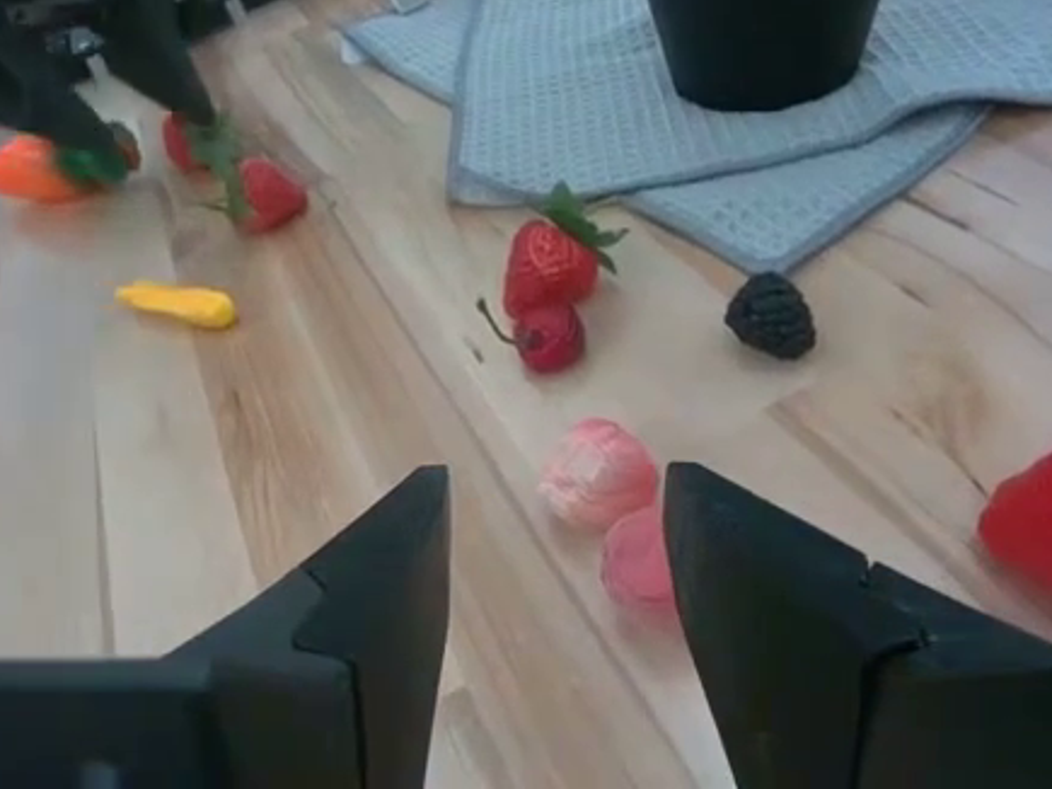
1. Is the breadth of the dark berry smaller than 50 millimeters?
yes
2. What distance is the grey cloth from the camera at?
Approximately 327 millimeters.
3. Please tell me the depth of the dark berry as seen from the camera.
Roughly 234 millimeters.
